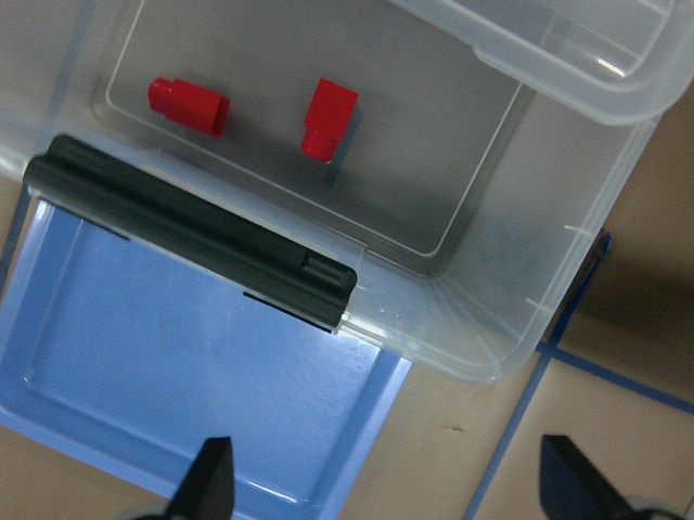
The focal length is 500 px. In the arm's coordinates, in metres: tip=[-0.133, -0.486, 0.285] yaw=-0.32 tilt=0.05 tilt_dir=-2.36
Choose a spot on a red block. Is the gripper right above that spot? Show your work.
Red block: pixel (196, 107)
Going straight down, the gripper lands at: (377, 336)
Offset right in the picture: about -0.134 m
Offset up in the picture: about 0.140 m
Picture right, in the arm's axes = (cos(yaw), sin(yaw)) = (cos(-0.32), sin(-0.32)) = (0.949, -0.315)
Picture up, in the arm's axes = (-sin(yaw), cos(yaw)) = (0.315, 0.949)
Move = offset right * picture right + offset up * picture up = -0.134 * (0.949, -0.315) + 0.140 * (0.315, 0.949) = (-0.083, 0.175) m
New position = tip + move = (-0.133, -0.486) + (-0.083, 0.175) = (-0.216, -0.311) m
Length of the move = sqrt((-0.083)^2 + 0.175^2) = 0.194 m
Lined up (within 0.02 m)? 0.194 >= 0.02, so no
